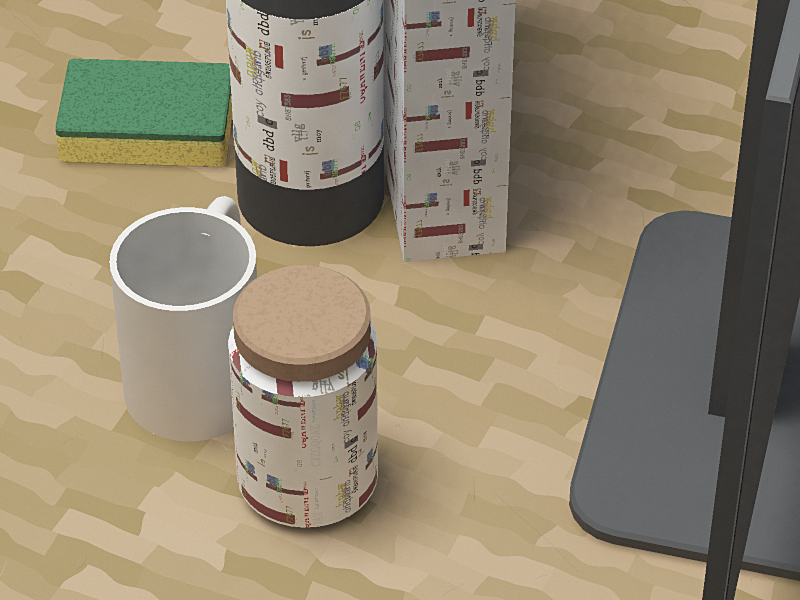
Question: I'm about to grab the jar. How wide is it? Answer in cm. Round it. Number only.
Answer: 6

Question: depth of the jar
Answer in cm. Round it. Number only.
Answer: 121

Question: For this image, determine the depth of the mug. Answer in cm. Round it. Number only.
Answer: 127

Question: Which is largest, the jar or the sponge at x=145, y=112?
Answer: jar

